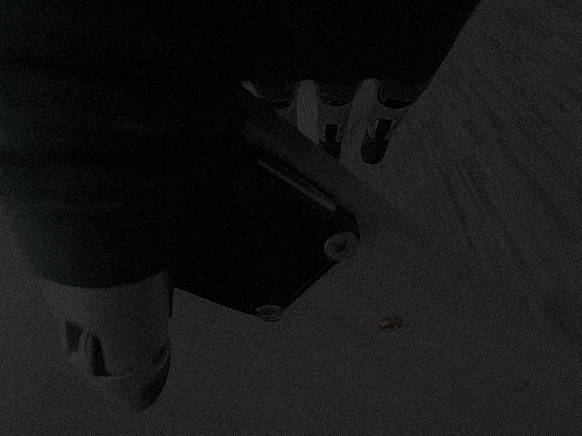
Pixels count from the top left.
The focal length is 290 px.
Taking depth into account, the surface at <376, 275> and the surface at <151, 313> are 8.5 centimeters apart.
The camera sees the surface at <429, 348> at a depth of 15.2 centimeters.
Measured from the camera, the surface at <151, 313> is 7.5 centimeters away.
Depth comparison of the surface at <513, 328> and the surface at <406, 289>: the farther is the surface at <513, 328>.
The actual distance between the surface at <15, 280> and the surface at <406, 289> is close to 15.5 centimeters.
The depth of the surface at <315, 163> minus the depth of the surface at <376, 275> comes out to -3.0 centimeters.
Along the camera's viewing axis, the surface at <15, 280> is 10.7 centimeters out.
